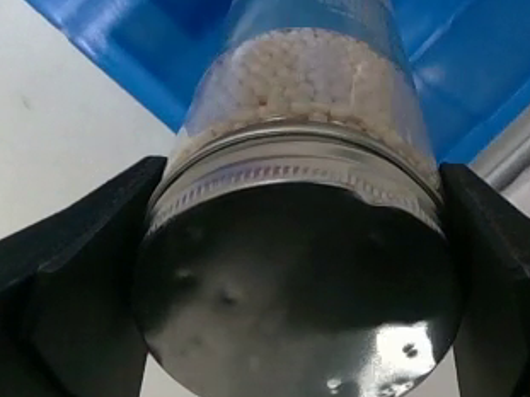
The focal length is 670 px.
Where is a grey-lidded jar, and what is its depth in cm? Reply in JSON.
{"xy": [297, 299], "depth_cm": 10.3}
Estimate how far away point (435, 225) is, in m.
0.10
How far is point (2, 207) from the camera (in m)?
0.37
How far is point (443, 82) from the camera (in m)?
0.33
